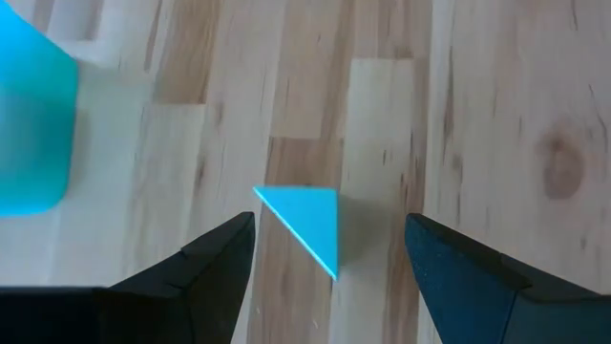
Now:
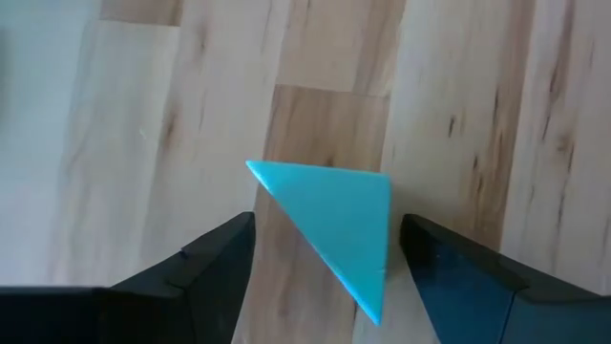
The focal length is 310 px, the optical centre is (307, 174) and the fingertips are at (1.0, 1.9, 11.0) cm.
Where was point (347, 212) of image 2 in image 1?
[313, 213]
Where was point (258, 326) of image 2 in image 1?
[267, 302]
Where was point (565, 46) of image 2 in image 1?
[450, 100]
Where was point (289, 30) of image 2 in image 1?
[276, 101]
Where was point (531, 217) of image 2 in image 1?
[440, 212]
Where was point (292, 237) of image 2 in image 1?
[286, 235]
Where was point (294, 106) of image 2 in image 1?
[282, 151]
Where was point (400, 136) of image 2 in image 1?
[352, 165]
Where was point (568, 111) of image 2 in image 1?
[456, 142]
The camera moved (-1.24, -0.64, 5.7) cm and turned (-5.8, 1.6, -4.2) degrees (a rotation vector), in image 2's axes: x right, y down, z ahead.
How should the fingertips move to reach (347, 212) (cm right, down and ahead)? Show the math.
In image 1: (313, 213)
Lens distortion: small
Corrected for the turn = (313, 213) rotated by (5.8, -1.6, 4.2) degrees = (303, 181)
Disparity in x = 303 - 347 = -44 px
Pixels from centre = 303 - 307 = -4 px
Depth = (focal length × move right - pixels from centre × move ahead) / disparity = (310 × (-1.24) - (-4) × 5.7) / (-44) = (-384.4 - (-22.8)) / (-44) = -361.6 / (-44) = 8.2 cm
Right of the camera = (x - centre x) × depth / focal length = (347 - 307) × 8.2 / 310 = 1.1 cm
Down from the camera = (y - centre y) × depth / focal length = (212 - 174) × 8.2 / 310 = 1.0 cm
Offset = (right, down, depth) - fingertips = (1.1, 1.0, 8.2) - (1.0, 1.9, 11.0) = (0.1, -0.9, -2.8) cm
Between the fingers? maybe
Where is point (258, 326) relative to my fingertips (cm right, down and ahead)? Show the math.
In image 1: (267, 302)
Lens distortion: small
Corrected for the turn = (267, 302) rotated by (5.8, -1.6, 4.2) degrees = (252, 264)
Disparity in y = 264 - 326 = -62 px
Pixels from centre = 264 - 174 = 90 px
Depth = (focal length × move down - pixels from centre × move ahead) / disparity = (310 × (-0.64) - 90 × 5.7) / (-62) = (-198.4 - 513) / (-62) = -711.4 / (-62) = 11.5 cm
Right of the camera = (x - centre x) × depth / focal length = (258 - 307) × 11.5 / 310 = -1.8 cm
Down from the camera = (y - centre y) × depth / focal length = (326 - 174) × 11.5 / 310 = 5.6 cm
Offset = (right, down, depth) - fingertips = (-1.8, 5.6, 11.5) - (1.0, 1.9, 11.0) = (-2.8, 3.7, 0.5) cm
Between the fingers? no
